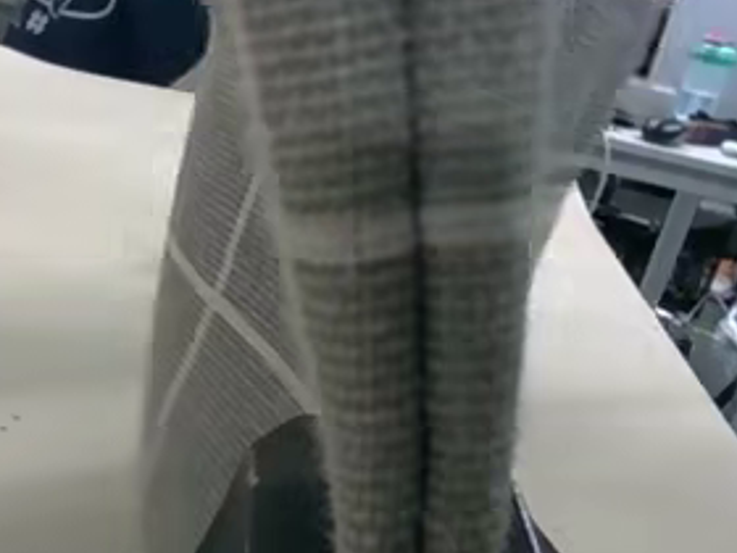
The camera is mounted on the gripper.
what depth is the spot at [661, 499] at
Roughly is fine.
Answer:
~282 millimeters.
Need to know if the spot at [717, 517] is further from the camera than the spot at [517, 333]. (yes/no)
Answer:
Yes.
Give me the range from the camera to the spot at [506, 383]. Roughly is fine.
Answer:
~61 millimeters.
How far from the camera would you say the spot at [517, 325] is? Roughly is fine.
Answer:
~62 millimeters.
